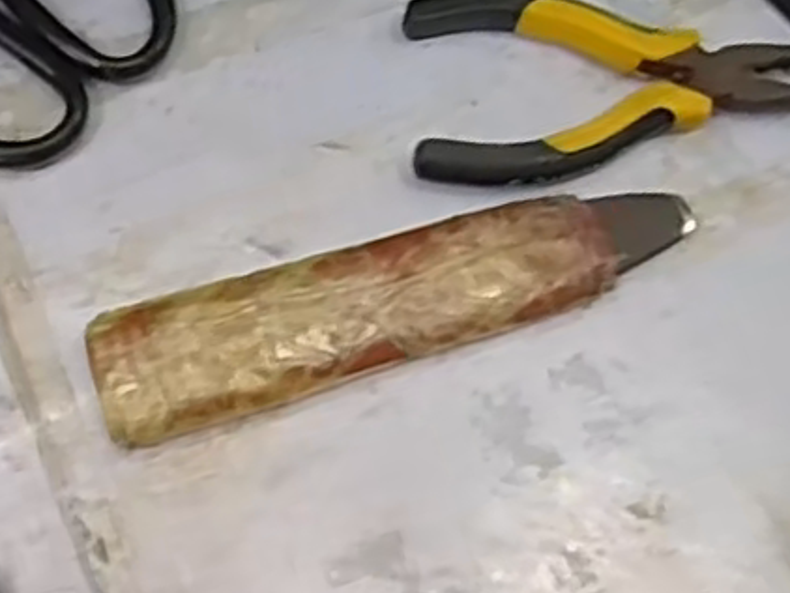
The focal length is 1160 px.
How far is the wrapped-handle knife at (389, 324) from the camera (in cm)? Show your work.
Edges: (94, 391), (692, 220)
Actual size parallel to the image plane ≈ 19.0 cm
Apparent size = √((692 - 94)² + (391 - 220)²) = 622 px
Depth = focal length × actual size / apparent size = 1160 × 19.0 / 622 = 35.4 cm
